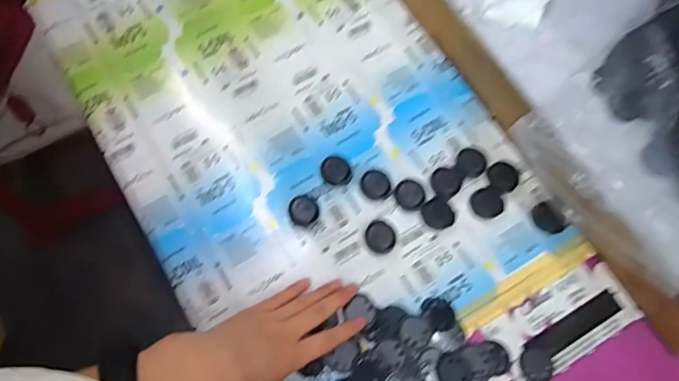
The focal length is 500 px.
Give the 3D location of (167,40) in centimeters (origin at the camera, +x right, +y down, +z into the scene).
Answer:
(-17.8, -15.6, 51.3)

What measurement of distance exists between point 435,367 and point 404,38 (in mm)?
326

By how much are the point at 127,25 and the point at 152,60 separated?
5.1 cm

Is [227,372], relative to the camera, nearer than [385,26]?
Yes

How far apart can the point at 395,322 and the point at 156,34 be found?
0.373 metres

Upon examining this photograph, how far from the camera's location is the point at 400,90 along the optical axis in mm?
510

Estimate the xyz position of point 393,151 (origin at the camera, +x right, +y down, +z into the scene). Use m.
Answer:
(0.052, -0.038, 0.490)

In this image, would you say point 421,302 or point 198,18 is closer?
point 421,302

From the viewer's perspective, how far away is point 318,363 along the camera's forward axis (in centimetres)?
42.6

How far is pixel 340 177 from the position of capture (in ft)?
1.557

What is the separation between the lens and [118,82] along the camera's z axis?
1.630ft

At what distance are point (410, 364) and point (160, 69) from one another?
370mm

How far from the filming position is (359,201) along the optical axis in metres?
0.474

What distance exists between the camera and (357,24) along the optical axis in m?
0.531

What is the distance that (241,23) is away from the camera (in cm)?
52.4

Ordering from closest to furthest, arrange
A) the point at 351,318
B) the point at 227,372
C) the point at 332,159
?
the point at 227,372
the point at 351,318
the point at 332,159

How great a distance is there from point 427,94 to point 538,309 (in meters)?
0.229

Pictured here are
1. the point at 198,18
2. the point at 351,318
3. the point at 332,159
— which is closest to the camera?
the point at 351,318

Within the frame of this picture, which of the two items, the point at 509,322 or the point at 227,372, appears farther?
the point at 509,322

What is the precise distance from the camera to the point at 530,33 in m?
0.463

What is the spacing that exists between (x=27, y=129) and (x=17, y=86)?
0.215 ft

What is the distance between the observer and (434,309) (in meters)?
0.445

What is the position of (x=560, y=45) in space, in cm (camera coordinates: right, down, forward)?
(19.8, -13.0, 46.0)
